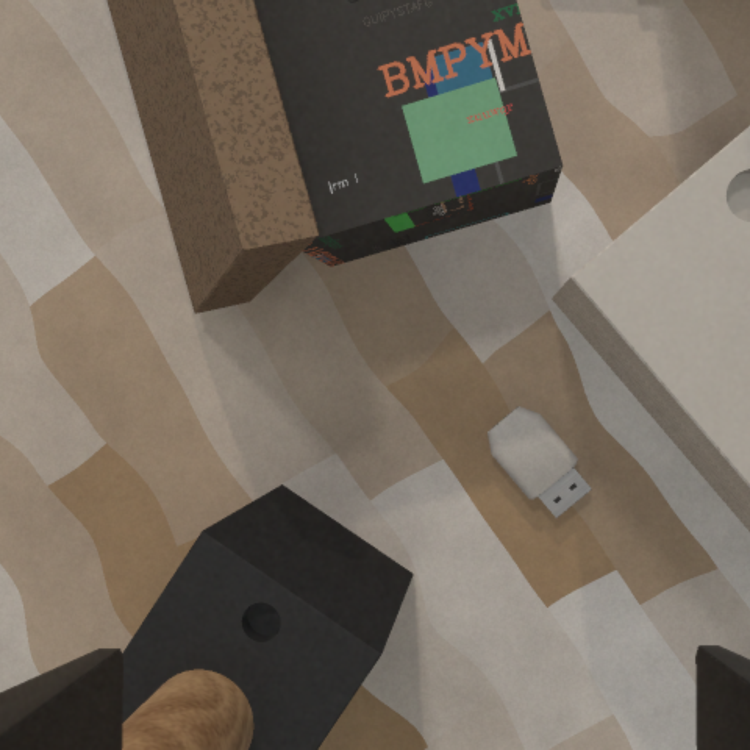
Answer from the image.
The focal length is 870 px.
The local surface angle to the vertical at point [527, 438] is 90°.
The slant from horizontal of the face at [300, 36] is 0°.
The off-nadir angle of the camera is 8°.
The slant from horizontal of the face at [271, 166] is 28°.
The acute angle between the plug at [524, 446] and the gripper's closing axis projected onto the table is 49°.
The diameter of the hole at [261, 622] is 0.9 centimeters.
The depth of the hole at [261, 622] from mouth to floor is 0.5 centimeters.
